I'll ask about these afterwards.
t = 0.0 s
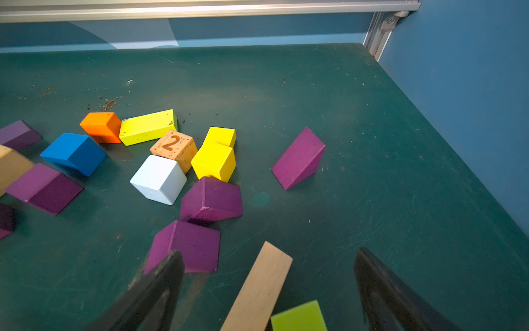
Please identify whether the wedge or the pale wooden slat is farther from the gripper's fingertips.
The wedge.

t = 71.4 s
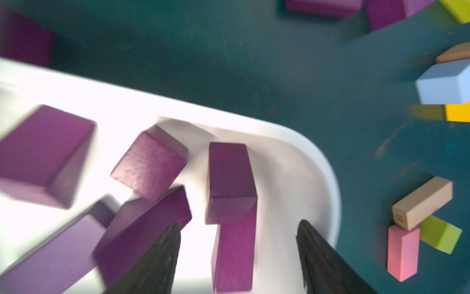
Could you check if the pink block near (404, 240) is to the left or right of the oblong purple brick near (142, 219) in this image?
Right.

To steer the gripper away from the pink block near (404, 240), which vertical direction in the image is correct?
Up.

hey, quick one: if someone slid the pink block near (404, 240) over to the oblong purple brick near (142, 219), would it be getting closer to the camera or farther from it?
Closer.

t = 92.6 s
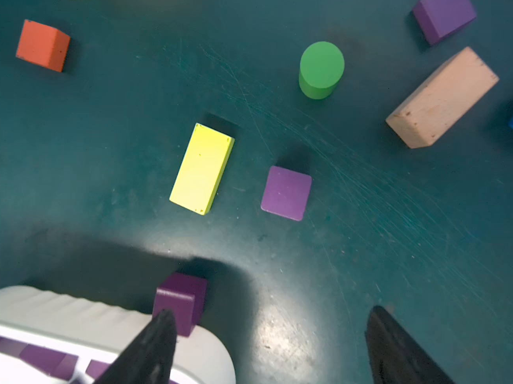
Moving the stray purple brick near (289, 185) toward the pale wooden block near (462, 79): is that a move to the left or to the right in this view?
Right.

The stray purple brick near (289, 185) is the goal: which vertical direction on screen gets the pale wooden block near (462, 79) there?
Down.

